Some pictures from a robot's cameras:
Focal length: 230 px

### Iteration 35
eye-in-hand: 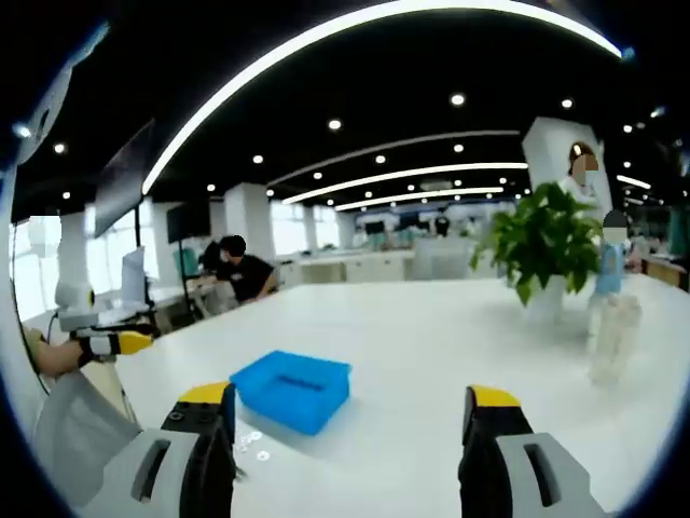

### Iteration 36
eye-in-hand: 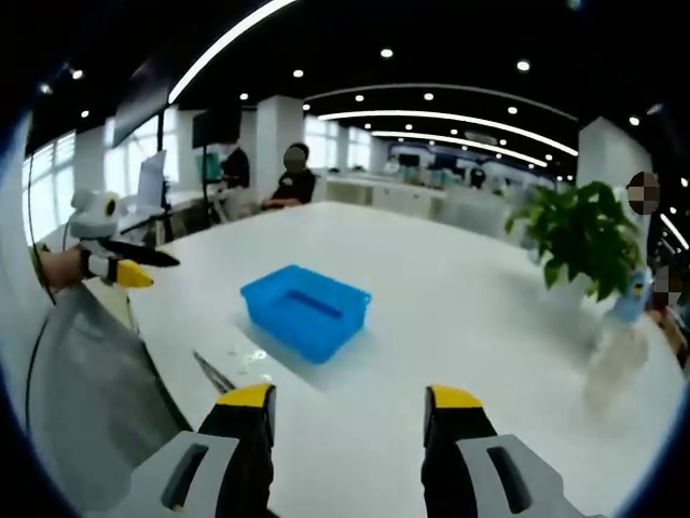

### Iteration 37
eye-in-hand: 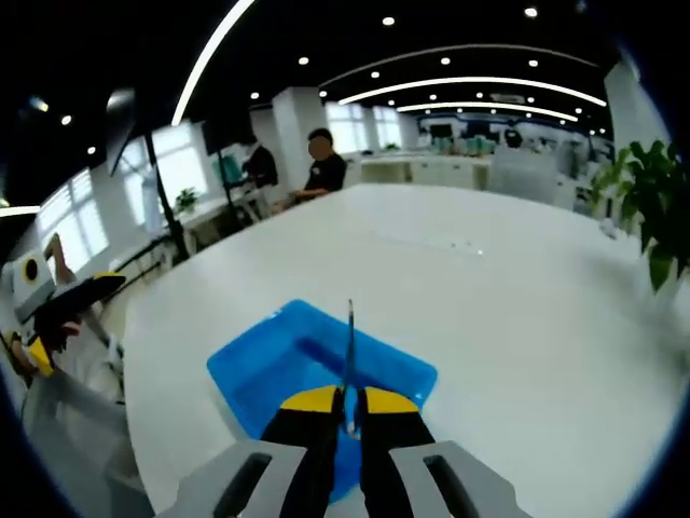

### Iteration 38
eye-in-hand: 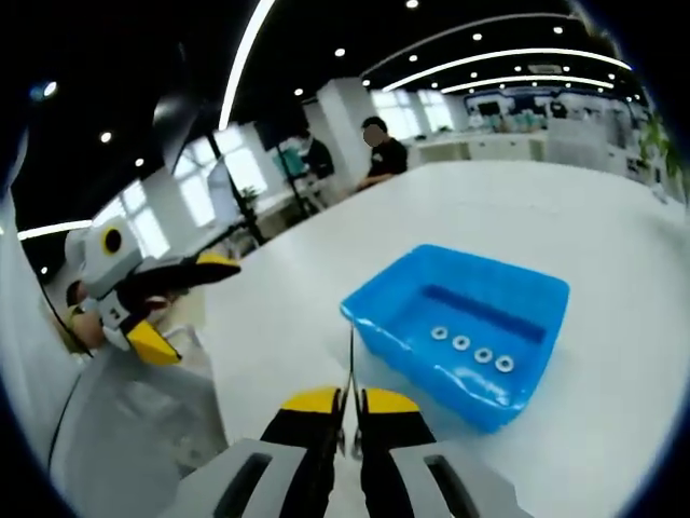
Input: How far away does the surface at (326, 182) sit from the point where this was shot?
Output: 216.3 centimeters
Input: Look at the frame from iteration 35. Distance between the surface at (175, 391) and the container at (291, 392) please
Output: 24.1 centimeters
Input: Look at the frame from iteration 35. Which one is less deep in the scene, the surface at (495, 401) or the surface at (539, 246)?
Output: the surface at (495, 401)
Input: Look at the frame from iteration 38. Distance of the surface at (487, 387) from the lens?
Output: 13.3 centimeters
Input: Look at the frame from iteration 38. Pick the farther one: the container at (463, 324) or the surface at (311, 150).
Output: the surface at (311, 150)
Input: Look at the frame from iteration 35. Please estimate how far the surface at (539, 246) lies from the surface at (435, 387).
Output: 35.8 centimeters
